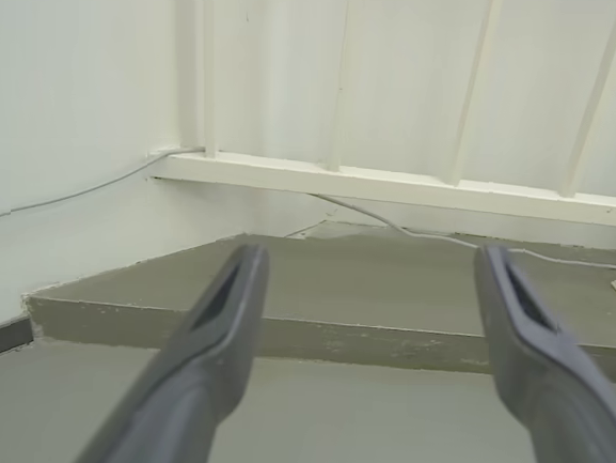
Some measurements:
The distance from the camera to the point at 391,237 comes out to 1.018m.
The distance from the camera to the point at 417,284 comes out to 0.883m.
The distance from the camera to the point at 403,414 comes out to 0.726m.
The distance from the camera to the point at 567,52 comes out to 0.842m.
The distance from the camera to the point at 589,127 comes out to 0.761m.
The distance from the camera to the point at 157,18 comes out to 0.719m.
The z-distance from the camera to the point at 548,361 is 0.077m.
